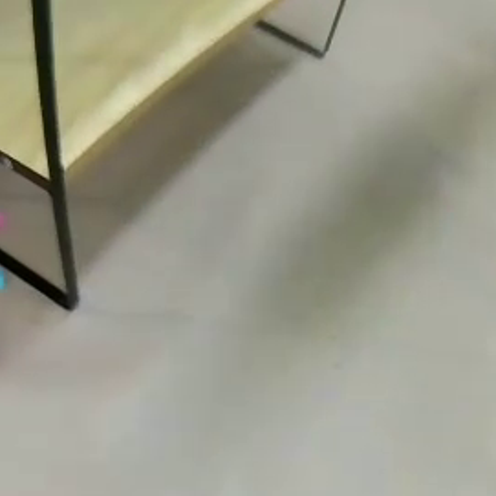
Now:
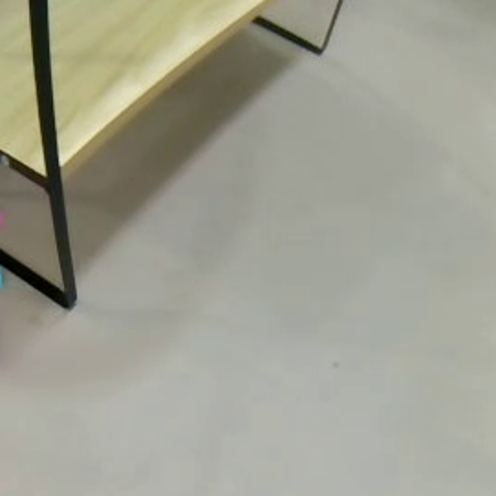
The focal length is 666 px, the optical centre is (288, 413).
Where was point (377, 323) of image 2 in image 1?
[378, 324]
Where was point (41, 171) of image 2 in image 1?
[43, 173]
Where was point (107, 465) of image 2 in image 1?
[109, 466]
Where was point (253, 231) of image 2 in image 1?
[254, 233]
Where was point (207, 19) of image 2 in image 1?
[209, 21]
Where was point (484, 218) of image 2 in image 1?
[484, 220]
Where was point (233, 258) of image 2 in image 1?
[234, 260]
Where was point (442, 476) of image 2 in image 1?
[442, 477]
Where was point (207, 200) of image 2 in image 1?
[209, 202]
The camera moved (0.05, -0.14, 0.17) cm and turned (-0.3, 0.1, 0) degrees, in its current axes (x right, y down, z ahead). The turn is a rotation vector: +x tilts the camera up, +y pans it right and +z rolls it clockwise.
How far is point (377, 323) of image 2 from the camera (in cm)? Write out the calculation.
Match in image 1: (378, 324)
Lens distortion: small
Without the rotation = (378, 324) rotated by (0.3, -0.1, 0) degrees = (377, 320)
Disparity in y = 320 - 323 = -3 px, too small to triangulate
Estimated depth ≈ 55.4 cm
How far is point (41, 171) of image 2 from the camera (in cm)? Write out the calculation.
Match in image 1: (43, 173)
Lens distortion: too large to triangulate
Estimated depth ≈ 35.3 cm
